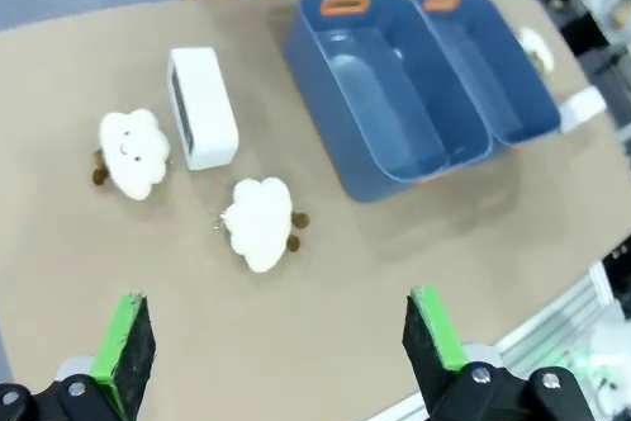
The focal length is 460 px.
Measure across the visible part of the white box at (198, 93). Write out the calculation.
Real size ≈ 13.7 cm
Edge pixels: (188, 48), (216, 165)
Size in the image = √((216 − 188)² + (165 − 48)²) = 120 px
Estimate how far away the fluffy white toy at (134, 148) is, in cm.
50.2
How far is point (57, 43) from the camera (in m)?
0.528
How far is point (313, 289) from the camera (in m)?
0.515
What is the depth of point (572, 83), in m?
0.876
